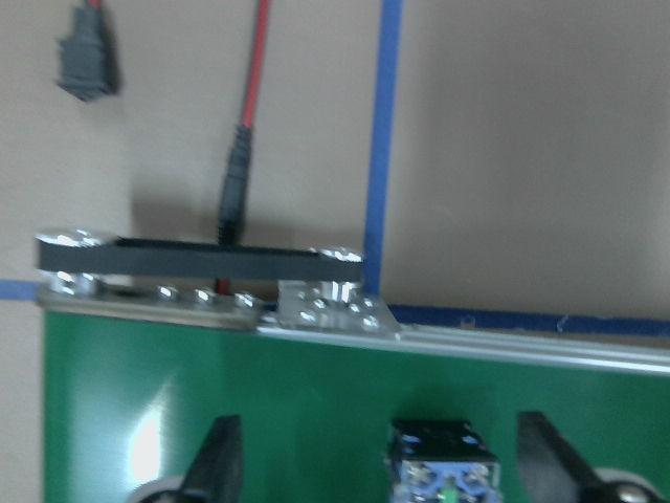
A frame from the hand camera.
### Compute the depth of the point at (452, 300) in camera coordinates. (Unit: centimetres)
~25.8cm

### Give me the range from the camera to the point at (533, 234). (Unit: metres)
~0.256m

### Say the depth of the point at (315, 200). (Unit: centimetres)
~24.5cm

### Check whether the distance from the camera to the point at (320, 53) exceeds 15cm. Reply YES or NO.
YES

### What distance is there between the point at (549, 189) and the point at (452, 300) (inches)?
~3.0in

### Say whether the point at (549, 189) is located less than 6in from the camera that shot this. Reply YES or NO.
NO

